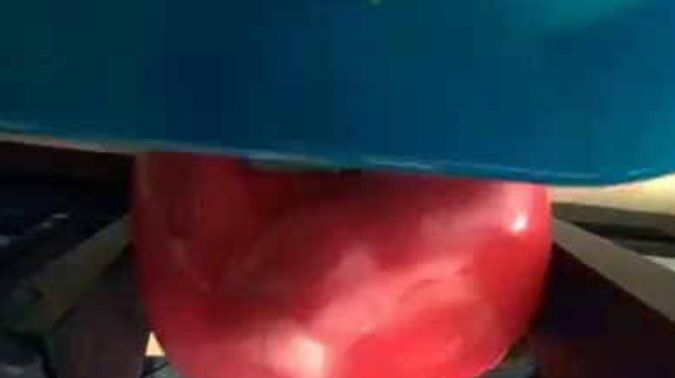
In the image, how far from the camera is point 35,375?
0.060 meters

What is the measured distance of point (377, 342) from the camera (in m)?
0.086

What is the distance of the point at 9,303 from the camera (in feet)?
0.220

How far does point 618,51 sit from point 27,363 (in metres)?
0.073

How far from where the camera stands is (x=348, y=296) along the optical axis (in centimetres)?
8.1

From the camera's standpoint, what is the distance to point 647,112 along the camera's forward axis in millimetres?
67

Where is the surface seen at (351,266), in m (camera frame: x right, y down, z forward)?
(0.002, 0.011, 0.080)

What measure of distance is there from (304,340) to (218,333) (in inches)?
0.49

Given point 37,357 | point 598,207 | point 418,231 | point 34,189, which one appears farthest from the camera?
point 598,207

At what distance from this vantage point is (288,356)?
0.083 m

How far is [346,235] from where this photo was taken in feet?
0.262

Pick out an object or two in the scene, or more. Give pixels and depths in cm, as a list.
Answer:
- red pepper (341,287): 8.0 cm

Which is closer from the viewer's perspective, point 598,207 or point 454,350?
point 454,350

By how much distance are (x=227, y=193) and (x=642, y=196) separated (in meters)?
0.184

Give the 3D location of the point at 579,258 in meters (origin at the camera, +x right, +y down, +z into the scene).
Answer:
(0.035, 0.010, 0.087)

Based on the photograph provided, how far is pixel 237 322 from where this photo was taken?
81 millimetres

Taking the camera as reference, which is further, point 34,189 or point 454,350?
point 34,189
